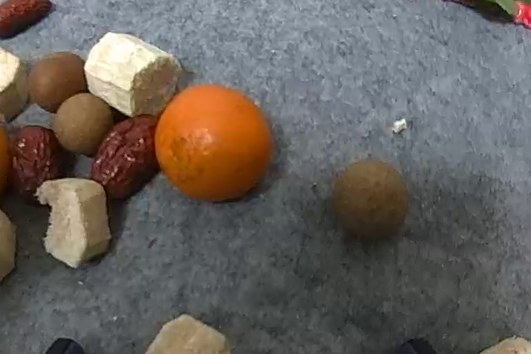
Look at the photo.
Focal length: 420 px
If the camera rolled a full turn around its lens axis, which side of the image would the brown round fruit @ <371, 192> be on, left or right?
Right
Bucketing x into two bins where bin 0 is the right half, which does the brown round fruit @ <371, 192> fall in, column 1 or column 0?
Column 0
